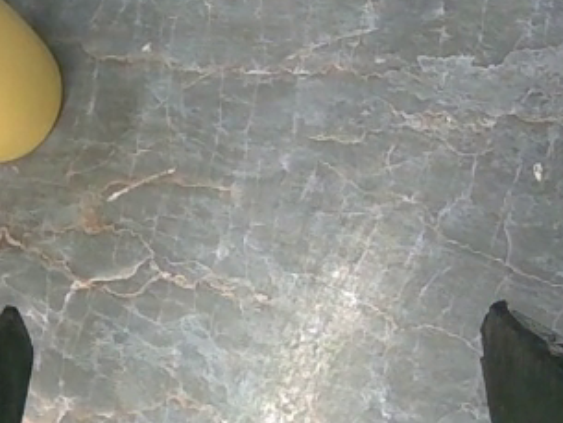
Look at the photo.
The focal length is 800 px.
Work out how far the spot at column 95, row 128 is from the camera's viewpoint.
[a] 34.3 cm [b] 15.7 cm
a
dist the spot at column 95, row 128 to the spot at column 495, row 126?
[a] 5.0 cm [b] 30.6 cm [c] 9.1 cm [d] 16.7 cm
d
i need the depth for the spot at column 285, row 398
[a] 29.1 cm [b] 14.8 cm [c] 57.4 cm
a
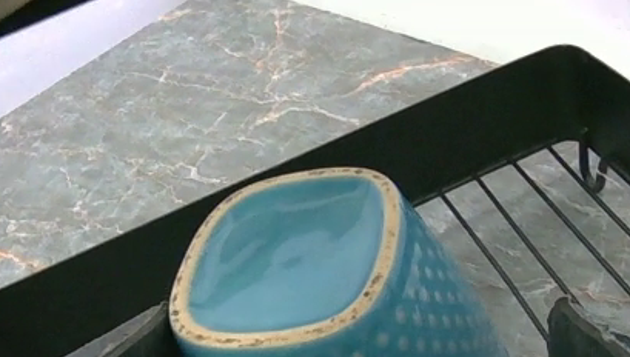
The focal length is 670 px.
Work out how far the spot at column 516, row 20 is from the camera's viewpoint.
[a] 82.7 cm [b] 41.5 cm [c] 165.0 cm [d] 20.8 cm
b
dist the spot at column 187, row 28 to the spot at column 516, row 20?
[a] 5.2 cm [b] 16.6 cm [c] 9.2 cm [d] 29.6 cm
d
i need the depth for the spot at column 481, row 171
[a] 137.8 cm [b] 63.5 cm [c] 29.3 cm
c
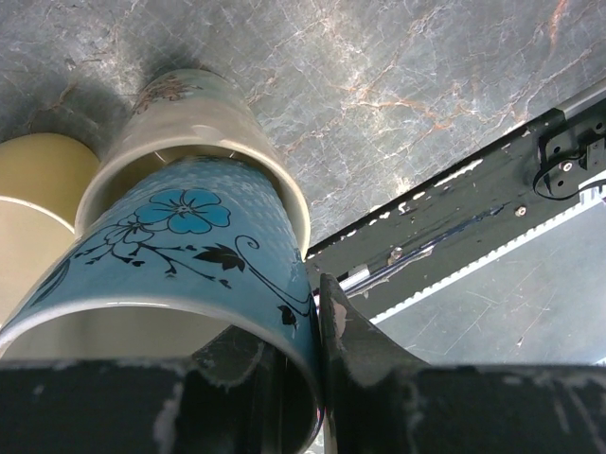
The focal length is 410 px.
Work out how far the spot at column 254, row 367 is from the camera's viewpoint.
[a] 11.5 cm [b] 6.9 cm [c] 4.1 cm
b
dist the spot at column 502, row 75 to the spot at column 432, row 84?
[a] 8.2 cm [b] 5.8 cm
b
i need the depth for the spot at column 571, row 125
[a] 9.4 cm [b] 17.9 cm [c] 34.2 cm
c
